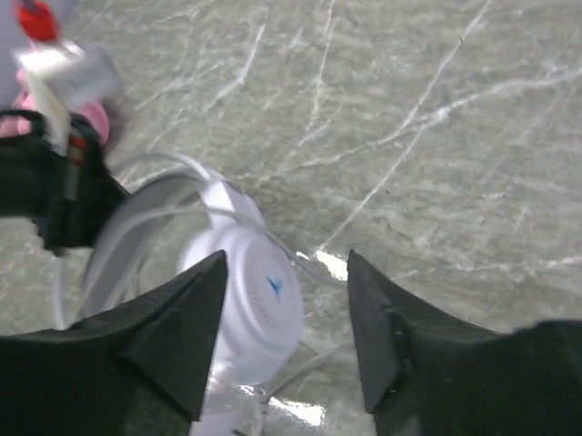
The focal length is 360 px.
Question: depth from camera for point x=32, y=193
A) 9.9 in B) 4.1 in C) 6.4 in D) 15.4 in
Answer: A

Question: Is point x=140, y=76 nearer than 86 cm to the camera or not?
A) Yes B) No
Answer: A

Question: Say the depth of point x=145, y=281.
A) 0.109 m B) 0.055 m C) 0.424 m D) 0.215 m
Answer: C

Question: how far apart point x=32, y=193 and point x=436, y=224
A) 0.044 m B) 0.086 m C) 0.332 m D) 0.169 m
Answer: C

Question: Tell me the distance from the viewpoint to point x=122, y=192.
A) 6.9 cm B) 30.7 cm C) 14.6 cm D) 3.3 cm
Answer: B

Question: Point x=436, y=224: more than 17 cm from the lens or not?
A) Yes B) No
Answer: A

